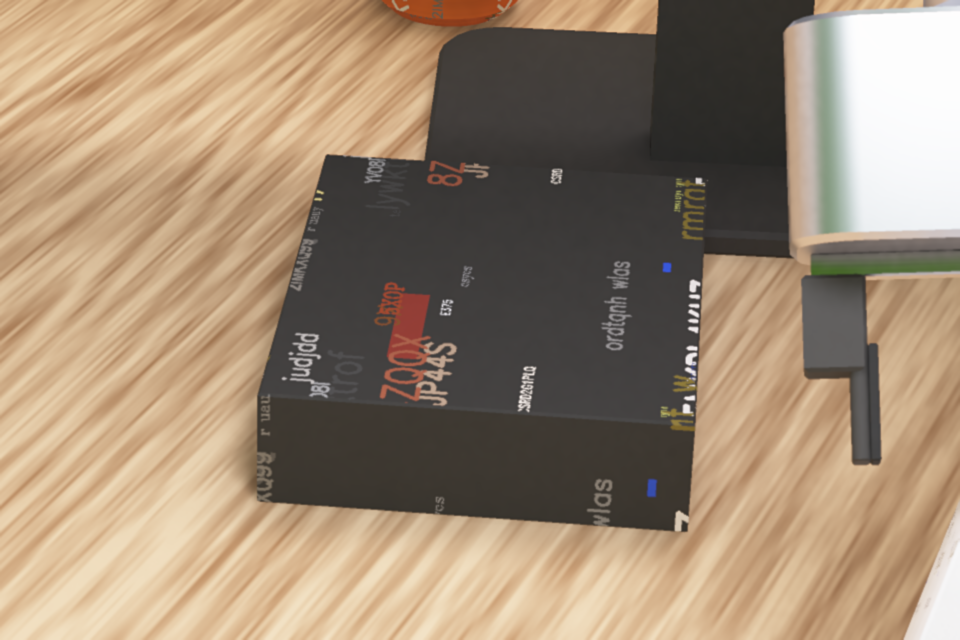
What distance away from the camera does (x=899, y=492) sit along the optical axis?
1.01m

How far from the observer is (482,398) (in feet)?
3.19

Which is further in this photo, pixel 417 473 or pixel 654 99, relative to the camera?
pixel 654 99

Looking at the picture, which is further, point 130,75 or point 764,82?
point 130,75

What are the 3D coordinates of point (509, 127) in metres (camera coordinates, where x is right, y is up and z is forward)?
(0.011, 0.072, 1.202)

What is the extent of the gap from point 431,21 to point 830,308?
0.55 meters

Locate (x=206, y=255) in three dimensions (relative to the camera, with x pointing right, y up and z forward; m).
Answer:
(-0.096, 0.023, 1.128)

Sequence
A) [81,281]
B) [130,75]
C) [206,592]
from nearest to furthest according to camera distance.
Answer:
[206,592] < [81,281] < [130,75]

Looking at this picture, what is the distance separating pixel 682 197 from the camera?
1092 millimetres

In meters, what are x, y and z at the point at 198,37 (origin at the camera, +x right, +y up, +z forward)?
(-0.112, 0.113, 1.288)

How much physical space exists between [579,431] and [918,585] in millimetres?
111

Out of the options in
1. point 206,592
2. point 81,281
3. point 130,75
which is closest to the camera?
point 206,592

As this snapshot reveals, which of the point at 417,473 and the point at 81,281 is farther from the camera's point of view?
the point at 81,281

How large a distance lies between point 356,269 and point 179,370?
6.9cm

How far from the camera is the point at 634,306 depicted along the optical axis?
102.5cm

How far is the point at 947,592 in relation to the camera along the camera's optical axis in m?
0.69

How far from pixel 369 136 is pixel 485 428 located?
269 millimetres

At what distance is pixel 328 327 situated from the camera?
1.01 metres

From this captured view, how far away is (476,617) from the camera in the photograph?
0.94m

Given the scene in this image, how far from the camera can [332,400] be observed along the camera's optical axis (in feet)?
3.18

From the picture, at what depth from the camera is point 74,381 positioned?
1049 millimetres

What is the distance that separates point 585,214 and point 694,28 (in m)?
0.11

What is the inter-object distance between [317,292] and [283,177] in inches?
6.44
